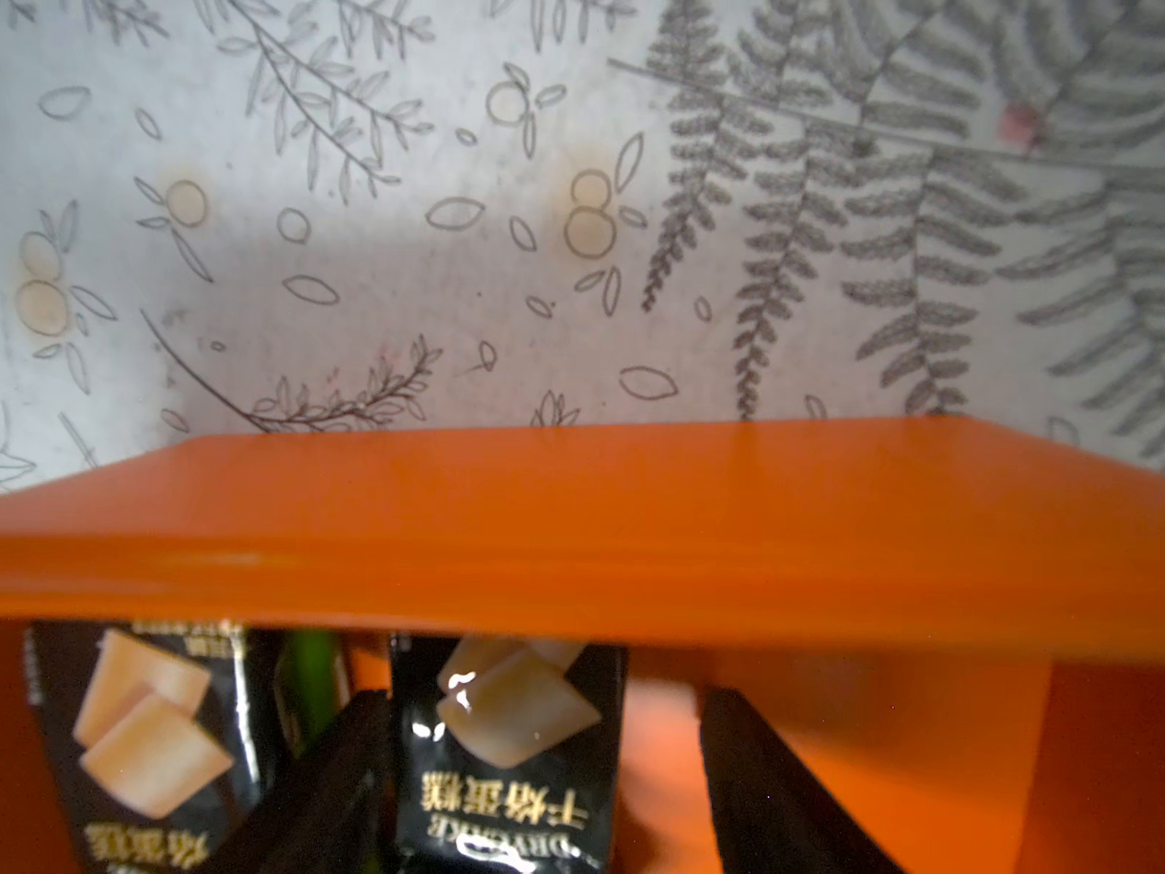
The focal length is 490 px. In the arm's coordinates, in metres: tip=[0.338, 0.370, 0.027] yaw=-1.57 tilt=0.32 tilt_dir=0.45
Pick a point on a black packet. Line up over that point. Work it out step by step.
Black packet: at (511, 763)
Where the gripper would land: (548, 716)
Gap right in the picture ≈ -0.005 m
Gap up in the picture ≈ -0.003 m
Picture right, in the arm's axes = (cos(yaw), sin(yaw)) = (cos(-1.57), sin(-1.57)) = (0.001, -1.000)
Picture up, in the arm's axes = (-sin(yaw), cos(yaw)) = (1.000, 0.001)
Move = gap right × picture right + gap up × picture up = -0.005 × (0.001, -1.000) + (-0.003) × (1.000, 0.001) = (-0.003, 0.005) m
Target = tip + move = (0.338, 0.370) + (-0.003, 0.005) = (0.335, 0.375) m
Length of the move = √((-0.003)² + 0.005²) = 0.006 m
Lined up before moving (within 0.02 m)? 0.006 < 0.02, so yes
